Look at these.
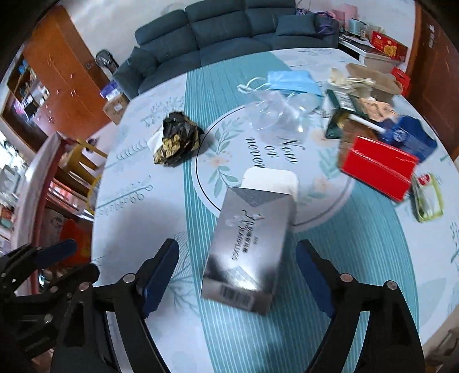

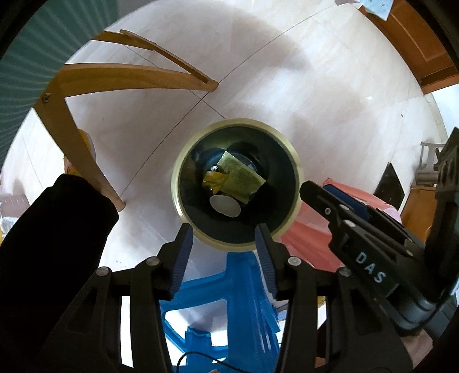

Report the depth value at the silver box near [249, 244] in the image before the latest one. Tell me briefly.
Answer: 14.2cm or so.
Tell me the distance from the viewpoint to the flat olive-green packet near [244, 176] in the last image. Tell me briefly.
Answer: Roughly 51.4cm.
